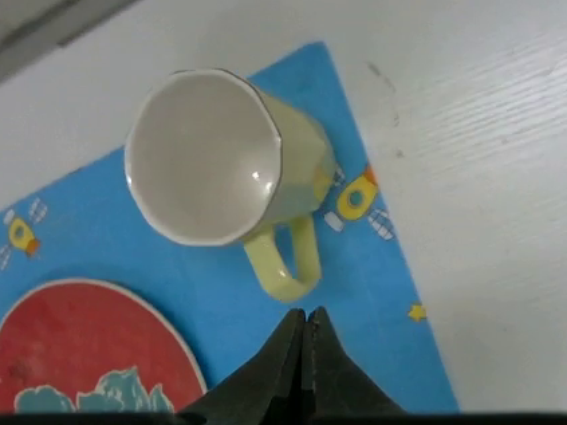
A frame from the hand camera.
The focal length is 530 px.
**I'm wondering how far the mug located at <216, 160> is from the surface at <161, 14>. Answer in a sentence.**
The distance from the surface at <161, 14> to the mug located at <216, 160> is 0.163 metres.

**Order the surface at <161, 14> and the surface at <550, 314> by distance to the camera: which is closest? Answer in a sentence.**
The nearer to the camera, of the surface at <161, 14> and the surface at <550, 314>, is the surface at <550, 314>.

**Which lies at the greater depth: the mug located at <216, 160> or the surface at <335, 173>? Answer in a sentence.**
Out of the mug located at <216, 160> and the surface at <335, 173>, the one further from the camera is the surface at <335, 173>.

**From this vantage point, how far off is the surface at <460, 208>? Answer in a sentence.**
Relative to the camera, the surface at <460, 208> sits at a depth of 0.312 metres.

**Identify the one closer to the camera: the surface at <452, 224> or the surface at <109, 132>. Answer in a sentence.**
Looking at the surface at <452, 224> and the surface at <109, 132>, what sits nearer the lens is the surface at <452, 224>.

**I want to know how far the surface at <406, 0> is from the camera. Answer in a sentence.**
The z-distance from the camera to the surface at <406, 0> is 0.321 metres.

